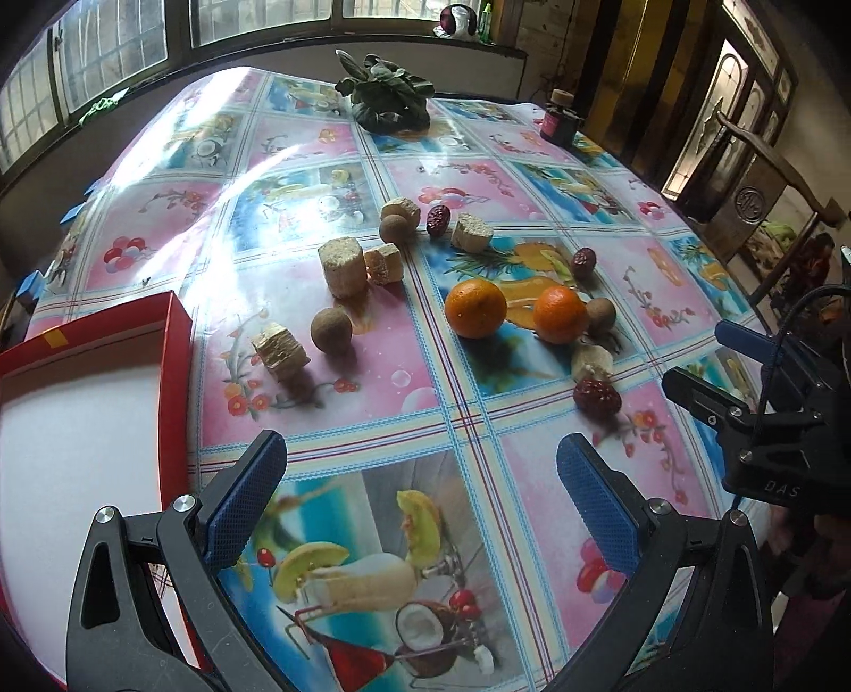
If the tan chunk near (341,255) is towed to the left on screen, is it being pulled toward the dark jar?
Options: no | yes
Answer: no
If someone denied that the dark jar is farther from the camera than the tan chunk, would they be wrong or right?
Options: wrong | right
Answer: wrong
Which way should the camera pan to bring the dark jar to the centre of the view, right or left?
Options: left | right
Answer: right
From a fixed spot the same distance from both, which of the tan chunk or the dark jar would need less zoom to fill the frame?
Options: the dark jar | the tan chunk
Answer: the dark jar
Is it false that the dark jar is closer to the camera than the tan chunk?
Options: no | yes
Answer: yes
